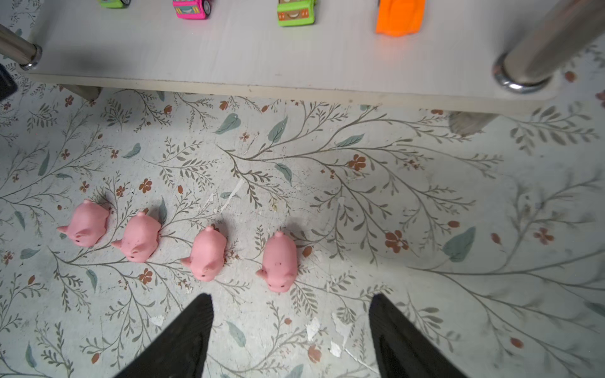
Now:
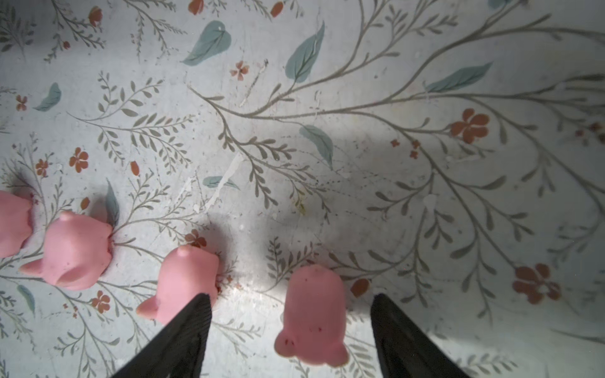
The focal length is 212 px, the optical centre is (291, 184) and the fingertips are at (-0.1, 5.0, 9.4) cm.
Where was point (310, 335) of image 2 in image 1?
[275, 267]
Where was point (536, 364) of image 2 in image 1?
[402, 288]
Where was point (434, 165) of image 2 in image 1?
[342, 182]
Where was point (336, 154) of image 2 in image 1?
[293, 177]
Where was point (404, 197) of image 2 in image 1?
[328, 198]
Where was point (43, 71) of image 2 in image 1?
[132, 137]
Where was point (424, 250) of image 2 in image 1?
[340, 227]
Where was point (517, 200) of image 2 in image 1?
[382, 197]
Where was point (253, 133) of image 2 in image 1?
[250, 168]
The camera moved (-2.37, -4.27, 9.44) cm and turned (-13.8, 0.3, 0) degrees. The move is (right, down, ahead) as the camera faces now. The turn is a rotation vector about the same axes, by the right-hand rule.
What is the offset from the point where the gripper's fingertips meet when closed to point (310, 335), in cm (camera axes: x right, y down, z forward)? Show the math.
Match in image 1: (275, 267)
Lens distortion: small
Corrected for the turn = (275, 267) rotated by (13.8, -0.3, 0) degrees = (275, 212)
Parallax in y = 212 - 335 = -123 px
Pixels from centre = 212 - 184 = 28 px
Depth = (focal length * move down - pixels from centre * move ahead) / parallax = (212 * (-4.27) - 28 * 9.44) / (-123) = (-905.24 - 264.32) / (-123) = -1169.56 / (-123) = 9.5 cm
Right of the camera ≈ 0.9 cm
Down from the camera ≈ 6.4 cm
From the fingertips = (right, down, depth) - fingertips = (0.9, 6.4, 9.5) - (-0.1, 5.0, 9.4) = (1.0, 1.4, 0.1) cm
Would closing now pinch that exact spot? maybe
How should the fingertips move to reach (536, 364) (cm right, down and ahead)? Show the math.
Match in image 1: (402, 288)
Lens distortion: small
Corrected for the turn = (402, 288) rotated by (13.8, -0.3, 0) degrees = (392, 230)
Parallax in x = 392 - 536 = -144 px
Pixels from centre = 392 - 291 = 101 px
Depth = (focal length * move right - pixels from centre * move ahead) / parallax = (212 * (-2.37) - 101 * 9.44) / (-144) = (-502.44 - 953.44) / (-144) = -1455.88 / (-144) = 10.1 cm
Right of the camera ≈ 11.7 cm
Down from the camera ≈ 8.0 cm
From the fingertips = (right, down, depth) - fingertips = (11.7, 8.0, 10.1) - (-0.1, 5.0, 9.4) = (11.8, 3.0, 0.7) cm
Would closing now pinch that exact spot? no
